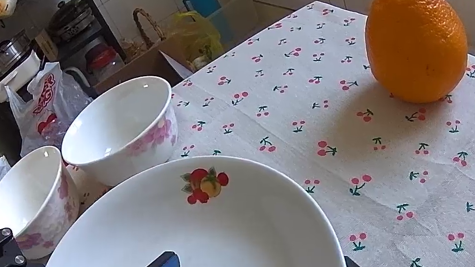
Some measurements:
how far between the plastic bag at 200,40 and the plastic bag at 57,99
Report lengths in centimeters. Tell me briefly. Just about 57.4 cm.
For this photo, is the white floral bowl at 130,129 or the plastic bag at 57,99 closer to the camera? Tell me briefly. The white floral bowl is closer.
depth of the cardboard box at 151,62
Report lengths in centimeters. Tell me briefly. It's about 103.7 cm away.
